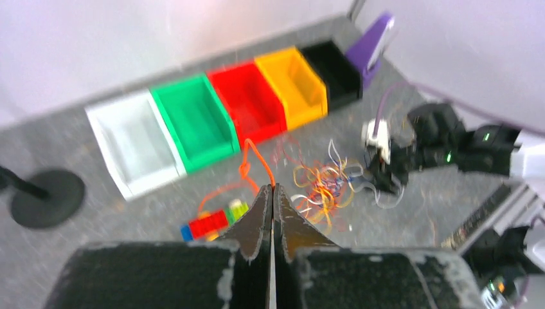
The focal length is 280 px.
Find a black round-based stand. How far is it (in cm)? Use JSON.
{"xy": [48, 197], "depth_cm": 49.8}
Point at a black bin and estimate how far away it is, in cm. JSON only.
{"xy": [331, 65], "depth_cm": 77.3}
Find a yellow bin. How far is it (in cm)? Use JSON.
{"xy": [297, 86], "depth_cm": 72.9}
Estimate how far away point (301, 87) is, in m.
0.72
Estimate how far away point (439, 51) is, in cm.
78.6
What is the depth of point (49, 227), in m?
0.48
